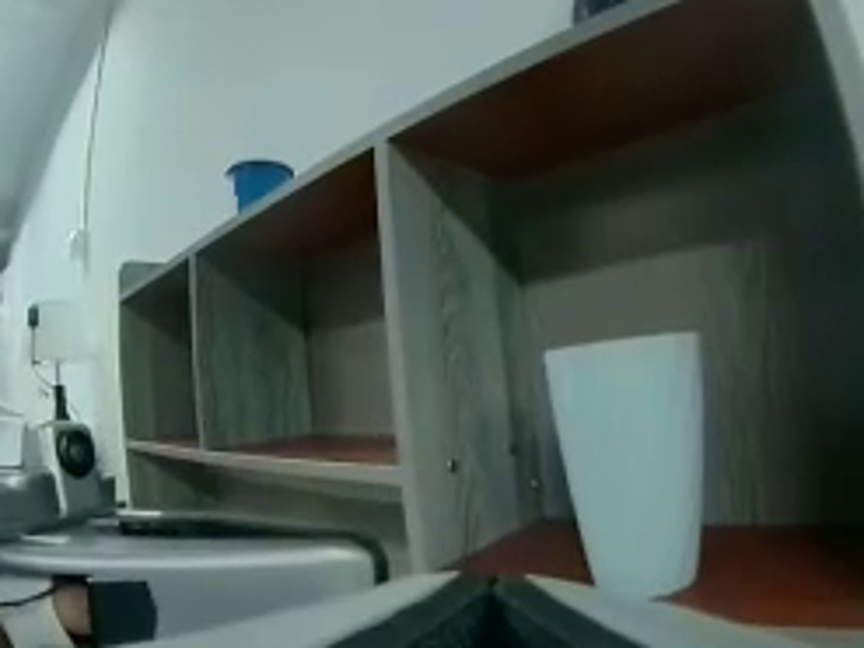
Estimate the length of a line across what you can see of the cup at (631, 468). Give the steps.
Real size ≈ 6.3 cm
Edge pixels: (570, 474), (702, 462)
Size in pixels = √((702 − 570)² + (474 − 462)²) = 133 px
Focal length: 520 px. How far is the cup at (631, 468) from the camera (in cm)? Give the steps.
Depth = focal length × real size / size in pixels = 520 × 6.3 / 133 = 24.6 cm
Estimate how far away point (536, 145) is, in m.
0.353
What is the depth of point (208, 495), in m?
0.736
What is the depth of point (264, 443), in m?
0.503
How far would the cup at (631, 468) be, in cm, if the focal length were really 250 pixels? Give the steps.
Depth = focal length × real size / size in pixels = 250 × 6.3 / 133 = 11.8 cm
